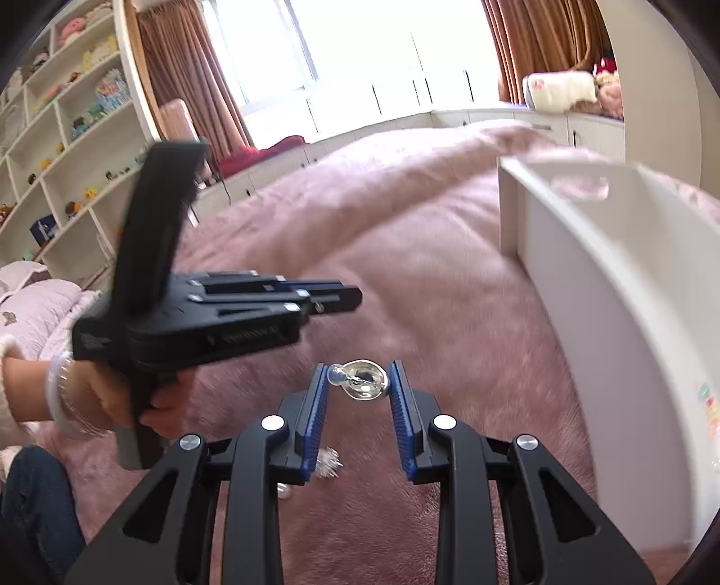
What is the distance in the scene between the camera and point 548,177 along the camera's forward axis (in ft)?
0.633

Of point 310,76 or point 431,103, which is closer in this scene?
point 310,76

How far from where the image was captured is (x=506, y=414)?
141 mm

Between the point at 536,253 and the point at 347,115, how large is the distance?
2.460 meters

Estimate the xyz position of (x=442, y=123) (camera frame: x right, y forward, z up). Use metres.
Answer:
(0.615, 1.696, 1.307)

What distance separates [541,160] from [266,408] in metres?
0.312

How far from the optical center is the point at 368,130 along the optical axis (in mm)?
1556

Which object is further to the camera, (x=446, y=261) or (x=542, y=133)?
(x=542, y=133)

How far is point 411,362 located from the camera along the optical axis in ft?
0.621

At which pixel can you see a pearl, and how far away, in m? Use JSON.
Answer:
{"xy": [285, 492], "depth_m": 0.142}

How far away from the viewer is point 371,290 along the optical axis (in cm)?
24.5

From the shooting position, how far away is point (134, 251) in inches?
3.49

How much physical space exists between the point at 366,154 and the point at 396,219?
618mm

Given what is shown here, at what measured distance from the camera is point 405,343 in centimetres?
20.2

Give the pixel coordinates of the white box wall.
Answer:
(620, 324)

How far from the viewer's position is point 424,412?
83 mm

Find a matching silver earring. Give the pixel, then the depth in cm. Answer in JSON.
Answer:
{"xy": [362, 383], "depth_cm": 12.2}

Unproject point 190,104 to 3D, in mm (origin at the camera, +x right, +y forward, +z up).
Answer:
(-1088, 1184, 1251)

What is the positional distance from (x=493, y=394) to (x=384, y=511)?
98 mm

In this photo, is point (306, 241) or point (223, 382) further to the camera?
point (306, 241)
